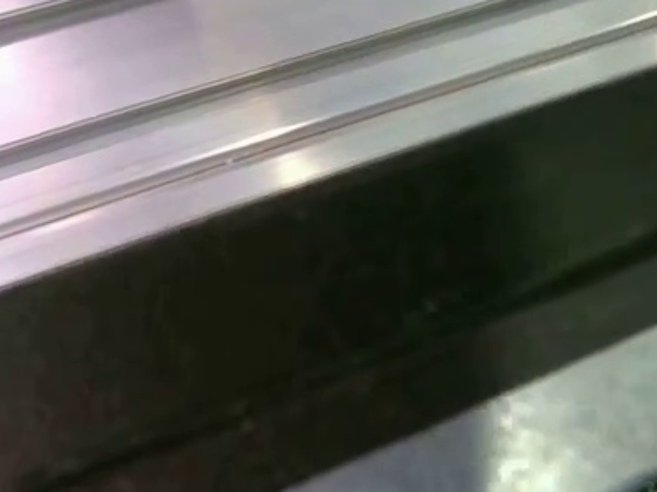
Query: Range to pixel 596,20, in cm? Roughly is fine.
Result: It's 26 cm away.
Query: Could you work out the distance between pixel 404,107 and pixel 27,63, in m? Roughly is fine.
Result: I get 0.12 m.
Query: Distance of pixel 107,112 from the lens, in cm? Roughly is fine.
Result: Close to 21 cm.
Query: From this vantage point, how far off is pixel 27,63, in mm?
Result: Looks like 202 mm.
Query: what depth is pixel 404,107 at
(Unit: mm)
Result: Depth: 233 mm.
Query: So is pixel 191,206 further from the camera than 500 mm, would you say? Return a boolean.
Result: False
